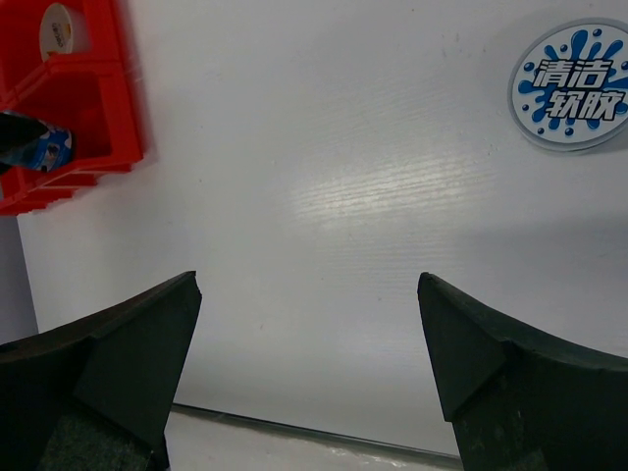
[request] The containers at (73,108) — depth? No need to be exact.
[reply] 0.52m
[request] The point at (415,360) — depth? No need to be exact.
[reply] 0.33m
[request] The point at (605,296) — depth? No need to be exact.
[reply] 0.25m
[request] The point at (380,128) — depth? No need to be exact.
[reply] 0.32m
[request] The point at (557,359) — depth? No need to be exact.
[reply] 0.07m
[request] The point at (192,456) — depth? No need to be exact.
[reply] 0.50m
